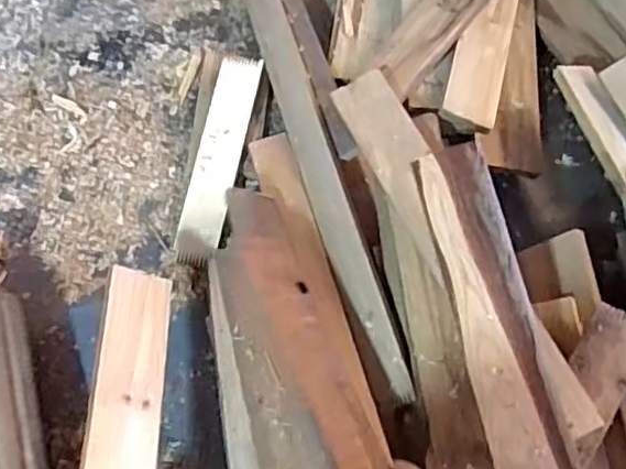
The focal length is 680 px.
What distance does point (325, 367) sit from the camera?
55.6 cm

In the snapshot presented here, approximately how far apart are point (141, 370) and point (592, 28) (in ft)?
2.131

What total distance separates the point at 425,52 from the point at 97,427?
47.7 cm

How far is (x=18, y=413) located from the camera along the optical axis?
0.591 m

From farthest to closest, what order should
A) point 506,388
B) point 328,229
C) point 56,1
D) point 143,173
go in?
point 56,1 → point 143,173 → point 328,229 → point 506,388

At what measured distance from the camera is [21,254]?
2.307 feet

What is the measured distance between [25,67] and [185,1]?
205 mm

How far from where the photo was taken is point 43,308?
0.676m

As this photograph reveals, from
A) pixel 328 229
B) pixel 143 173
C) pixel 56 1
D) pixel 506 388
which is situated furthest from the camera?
pixel 56 1

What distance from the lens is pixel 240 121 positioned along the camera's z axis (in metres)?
0.740

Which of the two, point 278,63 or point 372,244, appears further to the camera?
point 278,63

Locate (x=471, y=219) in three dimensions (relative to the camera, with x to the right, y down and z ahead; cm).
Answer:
(13.2, -1.2, 56.2)

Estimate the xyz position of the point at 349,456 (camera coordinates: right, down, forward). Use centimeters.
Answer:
(2.7, 16.6, 50.2)

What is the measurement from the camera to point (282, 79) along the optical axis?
2.456 feet

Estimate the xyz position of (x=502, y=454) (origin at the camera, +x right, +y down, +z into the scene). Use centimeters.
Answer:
(14.7, 17.0, 51.9)

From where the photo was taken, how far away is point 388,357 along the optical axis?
1.995ft

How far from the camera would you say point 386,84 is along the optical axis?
26.74 inches

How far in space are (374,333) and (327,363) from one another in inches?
3.02

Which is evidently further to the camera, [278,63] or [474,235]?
[278,63]

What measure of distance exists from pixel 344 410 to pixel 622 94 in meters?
0.417

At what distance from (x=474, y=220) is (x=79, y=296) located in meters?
0.398

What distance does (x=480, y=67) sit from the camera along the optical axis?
71.0 centimetres

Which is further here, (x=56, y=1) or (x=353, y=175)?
(x=56, y=1)
